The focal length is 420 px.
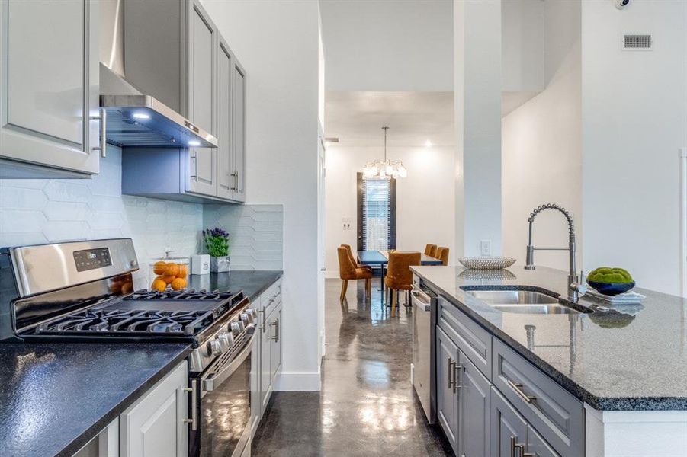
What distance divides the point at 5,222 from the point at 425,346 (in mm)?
2182

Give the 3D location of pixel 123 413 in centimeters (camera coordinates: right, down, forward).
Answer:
(-49, 41, 92)

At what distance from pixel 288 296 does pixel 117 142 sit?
1.68m

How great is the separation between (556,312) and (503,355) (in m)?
0.65

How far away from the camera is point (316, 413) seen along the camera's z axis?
9.27 ft

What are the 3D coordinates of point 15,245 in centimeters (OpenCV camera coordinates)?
(-115, 6, 147)

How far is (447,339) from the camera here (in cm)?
218

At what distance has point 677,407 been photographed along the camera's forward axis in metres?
0.83

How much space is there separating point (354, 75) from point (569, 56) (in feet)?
8.29

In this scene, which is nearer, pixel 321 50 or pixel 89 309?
pixel 89 309

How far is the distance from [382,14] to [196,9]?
370 centimetres

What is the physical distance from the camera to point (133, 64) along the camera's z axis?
2.02 metres

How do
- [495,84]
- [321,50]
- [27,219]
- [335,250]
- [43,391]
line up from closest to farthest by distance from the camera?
[43,391] → [27,219] → [495,84] → [321,50] → [335,250]

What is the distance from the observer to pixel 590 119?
179 inches

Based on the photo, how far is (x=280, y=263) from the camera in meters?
3.25

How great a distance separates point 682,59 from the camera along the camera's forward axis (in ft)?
14.8

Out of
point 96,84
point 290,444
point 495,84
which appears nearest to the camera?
point 96,84

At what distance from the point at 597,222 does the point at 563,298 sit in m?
3.16

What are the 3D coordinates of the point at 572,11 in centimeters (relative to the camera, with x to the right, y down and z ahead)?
(262, -249, 478)

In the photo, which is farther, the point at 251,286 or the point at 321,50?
the point at 321,50

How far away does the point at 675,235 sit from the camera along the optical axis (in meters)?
4.51

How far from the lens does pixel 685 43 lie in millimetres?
4500
